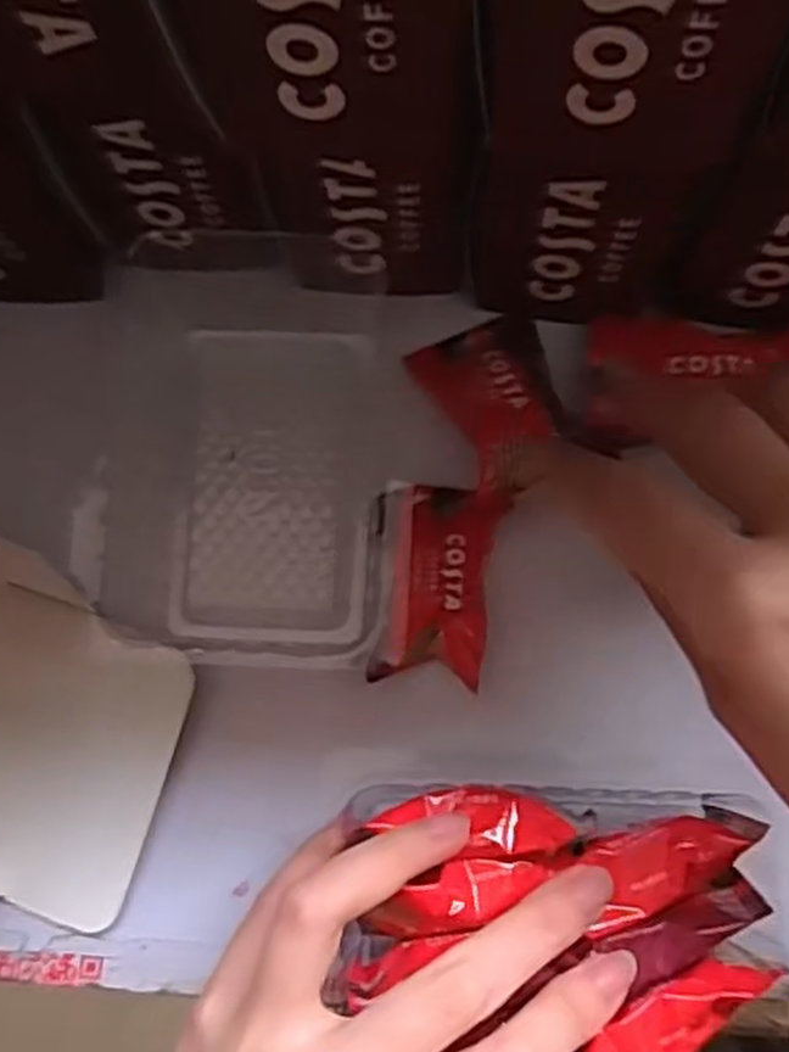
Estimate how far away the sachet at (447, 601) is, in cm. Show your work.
Edges: (484, 489), (465, 688)
Actual size ≈ 5.8 cm
Size in pixels = √((484 − 465)² + (688 − 489)²) = 200 px
Focal length ≈ 960 px
Distance = focal length × actual size ÷ size in pixels = 960 × 5.8 ÷ 200 = 27.8 cm
